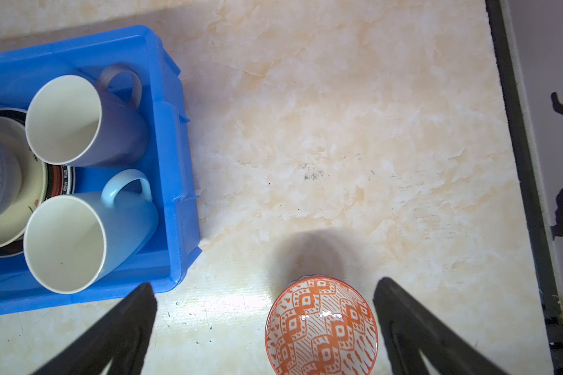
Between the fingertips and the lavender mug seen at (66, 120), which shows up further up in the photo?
In the photo, the lavender mug seen at (66, 120) appears further up.
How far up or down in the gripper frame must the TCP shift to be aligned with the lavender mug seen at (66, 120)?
The lavender mug seen at (66, 120) is 0.010 m up.
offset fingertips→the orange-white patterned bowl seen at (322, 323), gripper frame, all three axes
That's 0.072 m to the right, 0.208 m down and 0.106 m forward.
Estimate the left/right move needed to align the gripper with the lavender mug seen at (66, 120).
From here, 0.228 m to the left.
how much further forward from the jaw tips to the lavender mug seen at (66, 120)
Approximately 0.196 m.
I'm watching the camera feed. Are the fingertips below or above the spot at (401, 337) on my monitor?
In the frame, the fingertips are above the spot at (401, 337).
